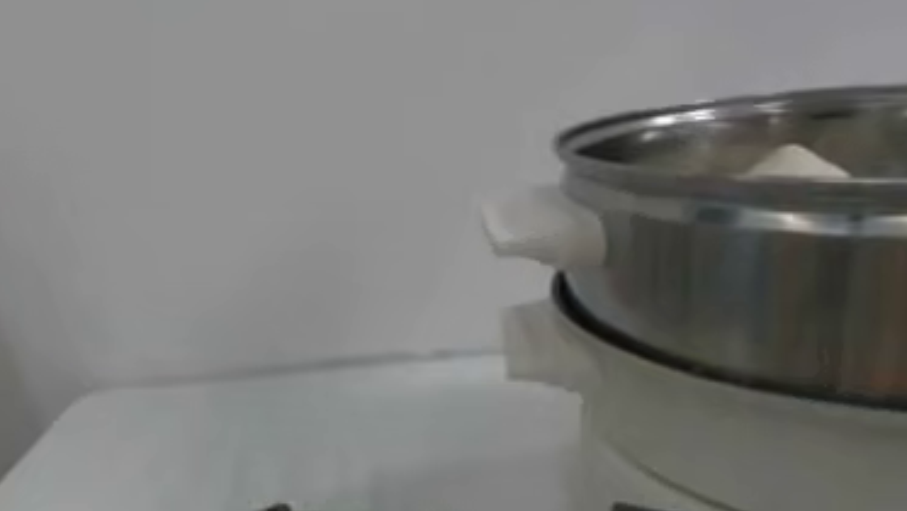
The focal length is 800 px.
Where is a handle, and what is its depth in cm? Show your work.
Position in the image: (541, 229)
Edge pixels: (485, 227), (601, 227)
Size in the image = 601 - 485 = 116 px
True size ~ 5.0 cm
Distance from the camera = focal length * true size / size in the image = 800 * 5.0 / 116 = 34.5 cm
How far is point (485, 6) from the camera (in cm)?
61.9
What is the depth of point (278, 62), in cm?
63.2
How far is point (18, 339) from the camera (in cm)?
70.9
